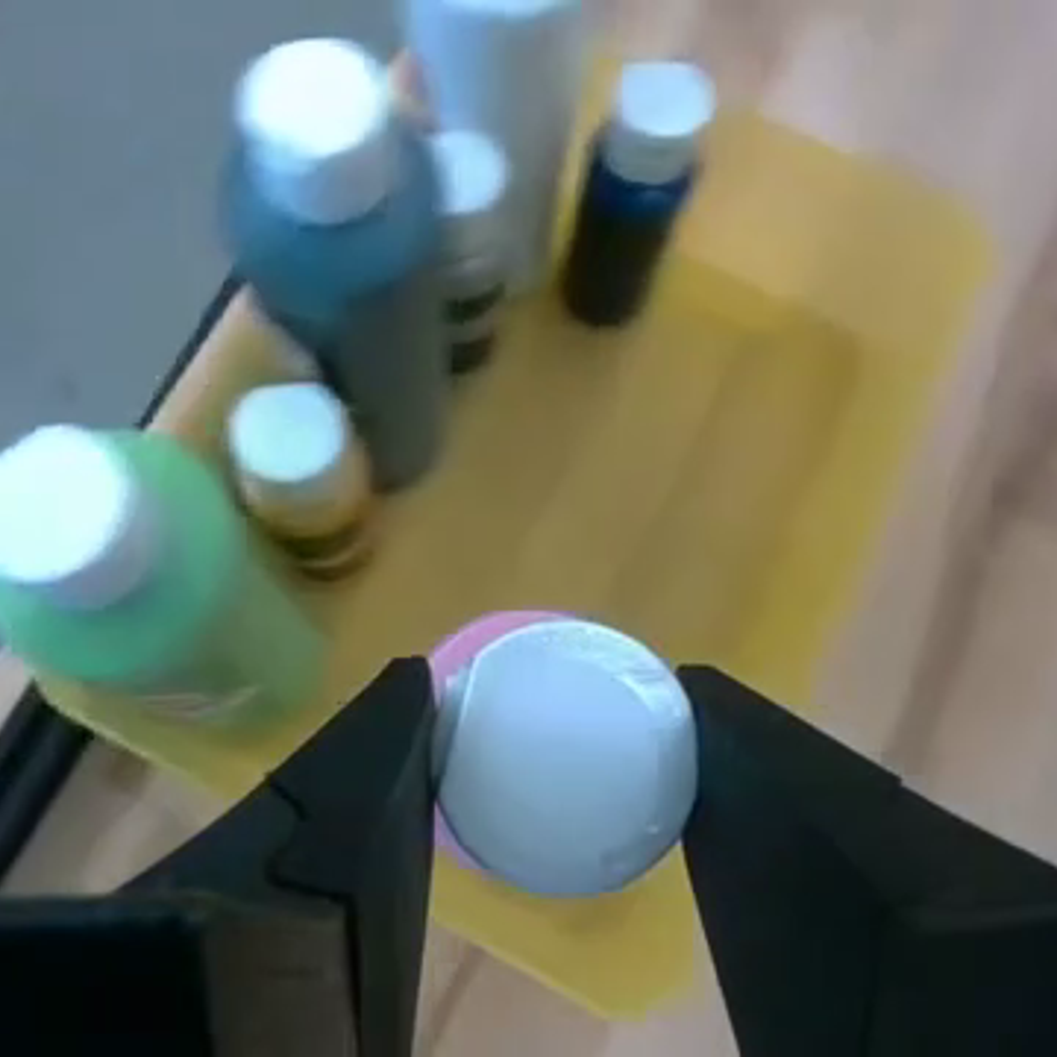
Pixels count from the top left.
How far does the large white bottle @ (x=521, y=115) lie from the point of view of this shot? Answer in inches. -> Approx. 9.7 in.
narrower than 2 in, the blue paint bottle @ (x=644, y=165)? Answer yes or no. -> Yes.
